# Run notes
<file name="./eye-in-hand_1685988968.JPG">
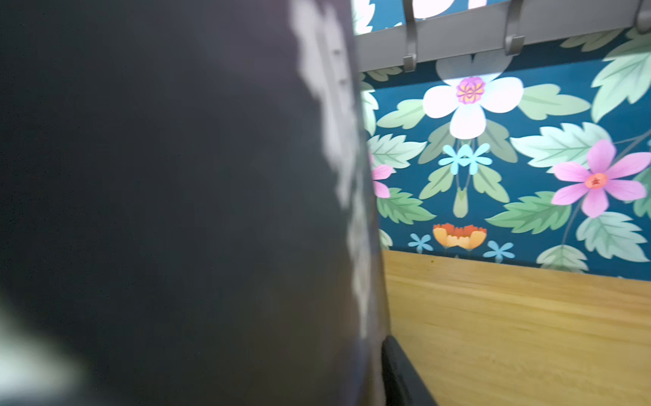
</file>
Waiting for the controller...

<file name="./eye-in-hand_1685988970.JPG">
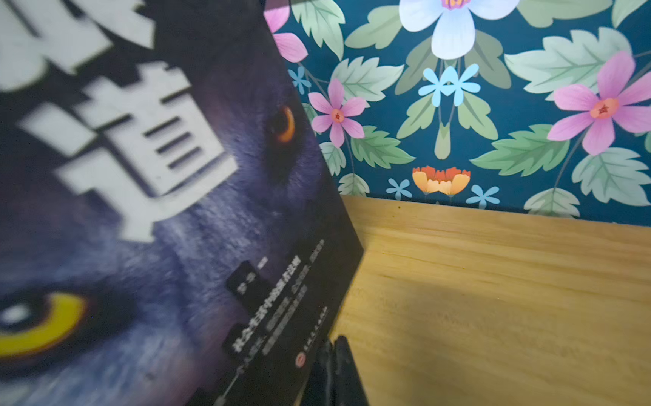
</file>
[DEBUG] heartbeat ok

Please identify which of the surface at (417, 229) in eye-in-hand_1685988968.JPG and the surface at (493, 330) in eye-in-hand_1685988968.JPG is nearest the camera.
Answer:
The surface at (493, 330) in eye-in-hand_1685988968.JPG
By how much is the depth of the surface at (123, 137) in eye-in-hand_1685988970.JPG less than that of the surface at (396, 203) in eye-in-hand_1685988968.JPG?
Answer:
266 millimetres
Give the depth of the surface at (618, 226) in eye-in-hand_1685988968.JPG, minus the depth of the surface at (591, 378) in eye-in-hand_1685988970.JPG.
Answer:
146 millimetres
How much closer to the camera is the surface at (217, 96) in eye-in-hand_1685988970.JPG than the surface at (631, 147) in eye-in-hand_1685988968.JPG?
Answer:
121 millimetres
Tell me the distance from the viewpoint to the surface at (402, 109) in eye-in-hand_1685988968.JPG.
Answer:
Around 292 millimetres
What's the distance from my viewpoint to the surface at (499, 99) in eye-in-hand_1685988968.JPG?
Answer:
Around 250 millimetres
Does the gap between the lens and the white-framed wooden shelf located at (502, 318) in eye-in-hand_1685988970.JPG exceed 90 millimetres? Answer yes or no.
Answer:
Yes
